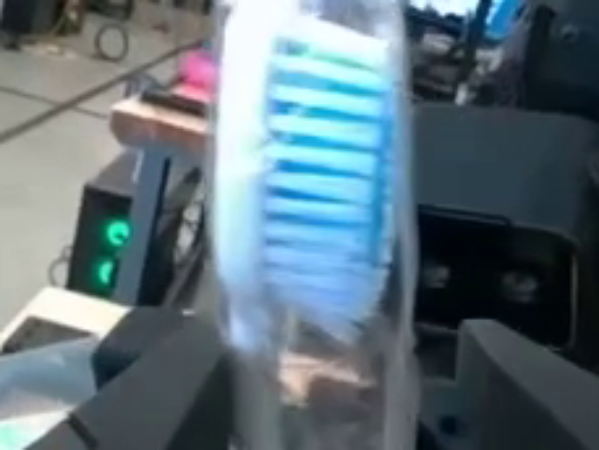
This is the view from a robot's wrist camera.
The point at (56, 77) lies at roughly 17.2ft from the camera.
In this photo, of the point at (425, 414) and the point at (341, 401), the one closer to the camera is the point at (341, 401).
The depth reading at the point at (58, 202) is 11.4ft.
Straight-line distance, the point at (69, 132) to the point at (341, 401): 14.9ft.
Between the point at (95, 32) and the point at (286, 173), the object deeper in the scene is the point at (95, 32).
